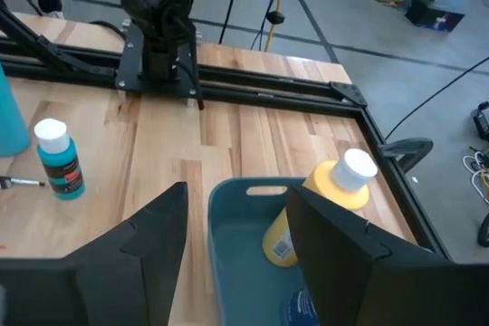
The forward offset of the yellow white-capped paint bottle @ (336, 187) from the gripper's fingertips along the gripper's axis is 115 mm.
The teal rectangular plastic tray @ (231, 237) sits 339 mm from the camera.
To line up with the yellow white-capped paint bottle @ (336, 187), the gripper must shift right.
